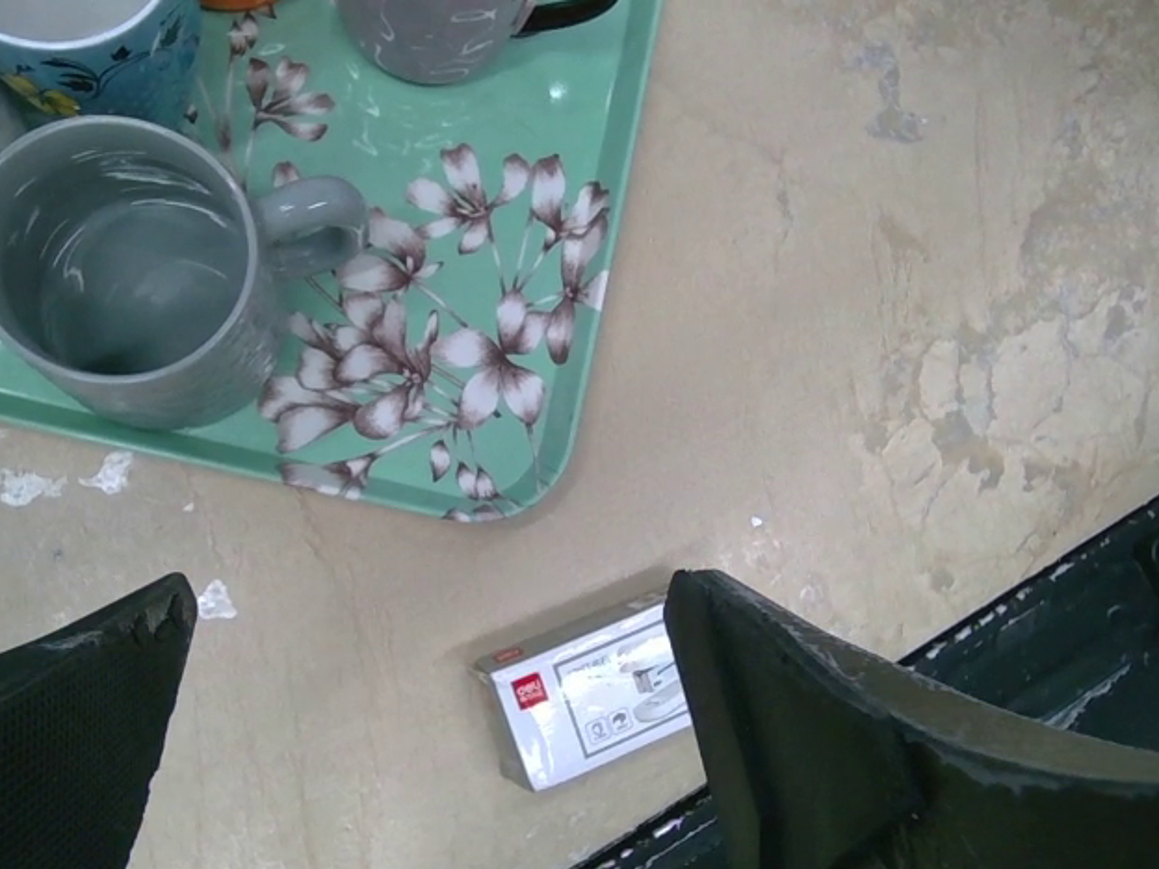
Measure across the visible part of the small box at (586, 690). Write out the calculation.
Real size: about 5.7 cm
Edge pixels: (561, 626), (612, 757)
Size in pixels = sqrt((612 - 561)^2 + (757 - 626)^2) = 141 px
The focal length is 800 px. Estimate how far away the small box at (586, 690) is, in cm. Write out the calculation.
Distance = focal length * real size / size in pixels = 800 * 5.7 / 141 = 32.3 cm
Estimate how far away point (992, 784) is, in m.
0.064
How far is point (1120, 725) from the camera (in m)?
0.410
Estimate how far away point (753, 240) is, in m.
0.400
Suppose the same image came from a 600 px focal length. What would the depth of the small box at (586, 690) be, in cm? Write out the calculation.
Distance = focal length * real size / size in pixels = 600 * 5.7 / 141 = 24.3 cm
